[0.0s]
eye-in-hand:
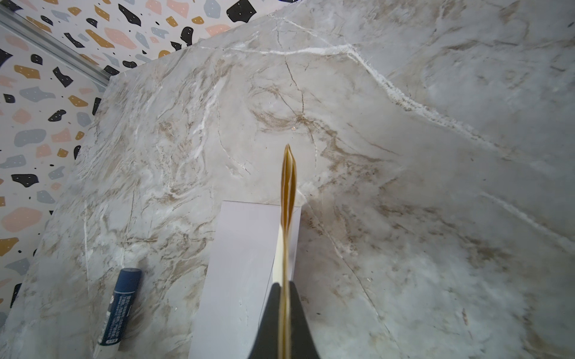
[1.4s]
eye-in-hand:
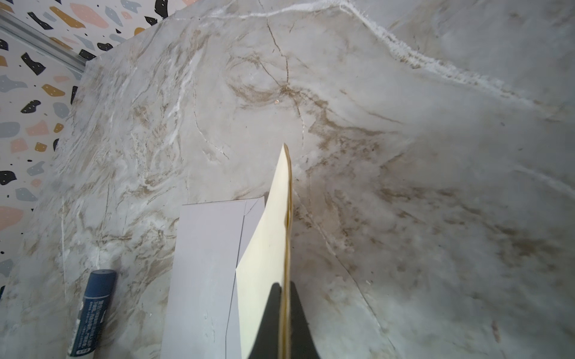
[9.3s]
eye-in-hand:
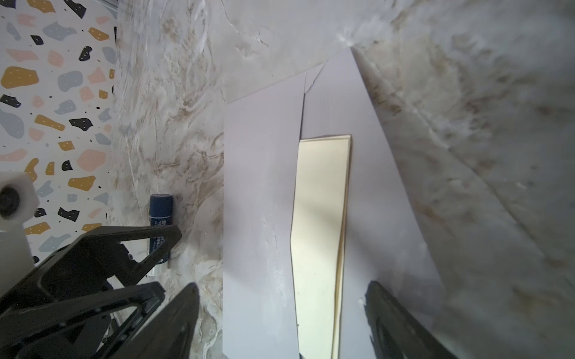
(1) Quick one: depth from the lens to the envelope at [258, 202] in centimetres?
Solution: about 16.5 cm
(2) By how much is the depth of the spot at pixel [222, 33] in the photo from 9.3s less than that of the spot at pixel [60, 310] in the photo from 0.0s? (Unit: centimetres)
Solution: 15.6 cm
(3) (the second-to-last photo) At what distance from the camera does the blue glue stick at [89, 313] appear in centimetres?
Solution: about 23.8 cm
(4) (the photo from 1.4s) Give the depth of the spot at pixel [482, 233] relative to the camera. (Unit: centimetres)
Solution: about 11.5 cm
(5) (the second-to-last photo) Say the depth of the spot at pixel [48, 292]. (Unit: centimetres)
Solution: about 34.2 cm
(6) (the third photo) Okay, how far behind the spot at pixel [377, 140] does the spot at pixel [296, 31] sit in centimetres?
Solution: about 3.7 cm
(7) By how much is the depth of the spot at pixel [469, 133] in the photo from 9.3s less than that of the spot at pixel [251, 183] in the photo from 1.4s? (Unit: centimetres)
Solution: 11.5 cm
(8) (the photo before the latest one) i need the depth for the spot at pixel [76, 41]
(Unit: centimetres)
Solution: about 51.6 cm
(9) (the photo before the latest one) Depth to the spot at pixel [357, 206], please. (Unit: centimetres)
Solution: about 14.9 cm
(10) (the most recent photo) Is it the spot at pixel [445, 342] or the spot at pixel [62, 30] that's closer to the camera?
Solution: the spot at pixel [445, 342]
